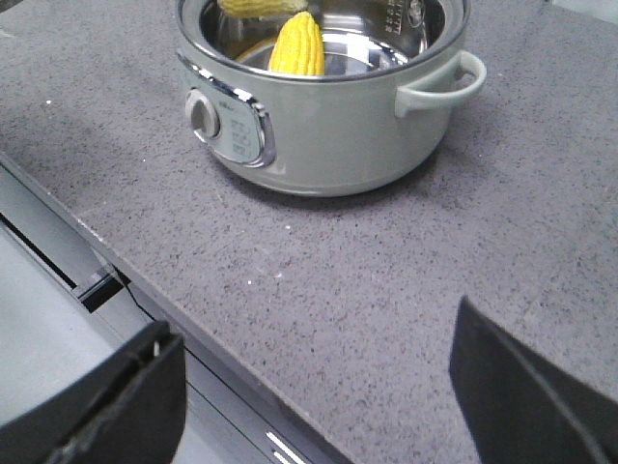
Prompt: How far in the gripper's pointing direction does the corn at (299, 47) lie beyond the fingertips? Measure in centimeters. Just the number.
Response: 34.8

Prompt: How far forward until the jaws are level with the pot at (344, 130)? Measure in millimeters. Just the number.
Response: 250

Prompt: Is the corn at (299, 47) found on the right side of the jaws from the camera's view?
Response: nope

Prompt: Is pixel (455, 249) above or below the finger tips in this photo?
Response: above

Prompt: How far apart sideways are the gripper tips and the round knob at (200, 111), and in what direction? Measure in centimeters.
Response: 8.7 left

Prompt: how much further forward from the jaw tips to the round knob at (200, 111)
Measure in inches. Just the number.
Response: 10.8

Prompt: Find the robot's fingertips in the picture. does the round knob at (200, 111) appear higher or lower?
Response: higher

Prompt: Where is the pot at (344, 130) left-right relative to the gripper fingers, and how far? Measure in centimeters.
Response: 2.3 right

